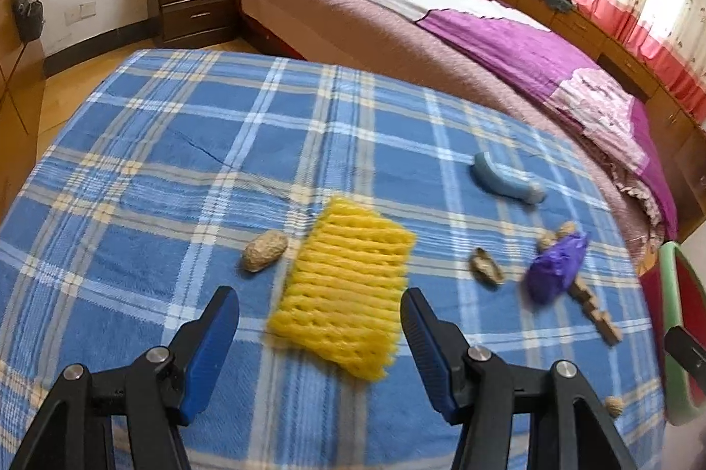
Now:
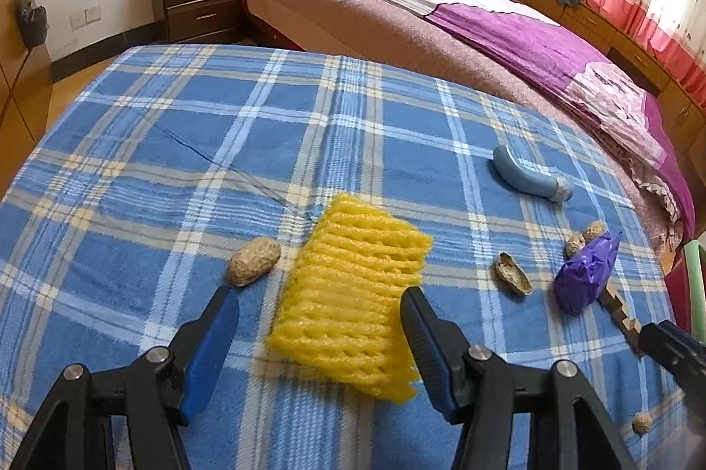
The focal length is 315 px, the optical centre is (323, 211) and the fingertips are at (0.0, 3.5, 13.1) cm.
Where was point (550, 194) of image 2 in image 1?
[525, 197]
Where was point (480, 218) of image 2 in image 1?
[459, 217]
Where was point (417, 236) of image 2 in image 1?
[402, 233]
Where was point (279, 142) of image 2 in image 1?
[282, 146]
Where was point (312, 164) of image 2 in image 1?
[312, 167]
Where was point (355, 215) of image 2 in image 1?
[347, 216]
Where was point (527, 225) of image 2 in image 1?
[503, 224]
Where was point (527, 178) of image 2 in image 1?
[504, 182]
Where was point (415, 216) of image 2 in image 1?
[401, 214]
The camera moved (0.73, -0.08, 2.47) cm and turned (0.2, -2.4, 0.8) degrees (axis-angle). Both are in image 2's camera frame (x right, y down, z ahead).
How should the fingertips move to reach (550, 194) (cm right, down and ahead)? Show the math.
Match in image 1: (525, 197)
Lens distortion: too large to triangulate
Depth by eye ≈ 18.5 cm
Right of the camera ≈ 16.5 cm
Down from the camera ≈ -1.2 cm
From the fingertips = (right, down, depth) - fingertips = (16.5, -1.2, 18.5) - (0.0, 3.5, 13.1) = (16.5, -4.7, 5.4) cm
Between the fingers? no
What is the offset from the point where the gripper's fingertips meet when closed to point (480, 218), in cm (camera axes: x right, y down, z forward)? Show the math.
Match in image 1: (459, 217)
Lens distortion: too large to triangulate
Depth by eye ≈ 17.2 cm
Right of the camera ≈ 9.4 cm
Down from the camera ≈ 0.4 cm
From the fingertips = (right, down, depth) - fingertips = (9.4, 0.4, 17.2) - (0.0, 3.5, 13.1) = (9.4, -3.1, 4.1) cm
Between the fingers? no
